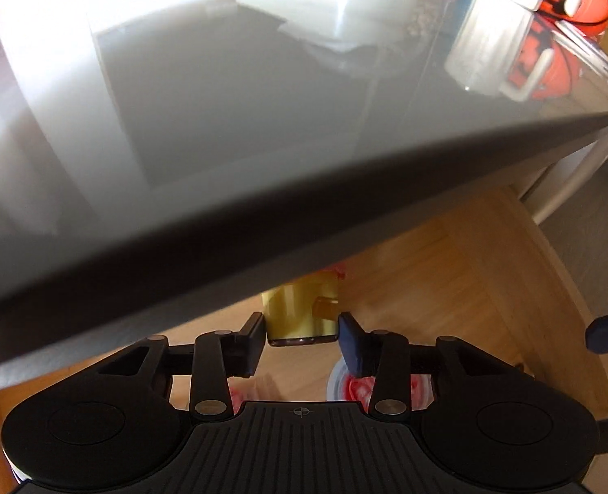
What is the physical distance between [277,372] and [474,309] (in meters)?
0.148

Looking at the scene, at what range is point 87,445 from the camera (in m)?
0.039

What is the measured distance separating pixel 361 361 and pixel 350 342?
0.043ft

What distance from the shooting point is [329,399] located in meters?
0.164

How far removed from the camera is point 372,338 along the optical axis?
106 mm

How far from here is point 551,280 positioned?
15.6cm

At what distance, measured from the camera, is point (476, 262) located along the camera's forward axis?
21.0 centimetres

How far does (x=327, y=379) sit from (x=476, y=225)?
15.3cm

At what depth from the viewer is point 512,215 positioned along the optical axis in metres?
0.174

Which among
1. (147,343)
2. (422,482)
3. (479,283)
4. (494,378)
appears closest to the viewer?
(422,482)

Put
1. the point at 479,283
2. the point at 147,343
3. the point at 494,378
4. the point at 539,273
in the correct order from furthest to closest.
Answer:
the point at 479,283 > the point at 539,273 > the point at 147,343 > the point at 494,378

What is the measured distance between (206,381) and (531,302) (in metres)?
0.212

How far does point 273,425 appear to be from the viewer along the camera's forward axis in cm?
5.6

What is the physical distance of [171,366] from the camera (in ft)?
0.286

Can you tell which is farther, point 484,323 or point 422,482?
point 484,323

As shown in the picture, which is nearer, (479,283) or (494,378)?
(494,378)

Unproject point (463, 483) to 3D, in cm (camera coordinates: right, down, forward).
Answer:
(2.8, 4.1, 3.6)

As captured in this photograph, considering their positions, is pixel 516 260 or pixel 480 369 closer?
pixel 480 369

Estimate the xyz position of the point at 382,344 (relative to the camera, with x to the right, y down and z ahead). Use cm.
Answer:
(2.7, 3.3, 10.0)

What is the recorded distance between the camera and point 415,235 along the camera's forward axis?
0.227 metres

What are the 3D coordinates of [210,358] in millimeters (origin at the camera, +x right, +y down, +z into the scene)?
(-28, 34, 86)

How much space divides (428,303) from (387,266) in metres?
0.039

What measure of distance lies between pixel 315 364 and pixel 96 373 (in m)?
0.134
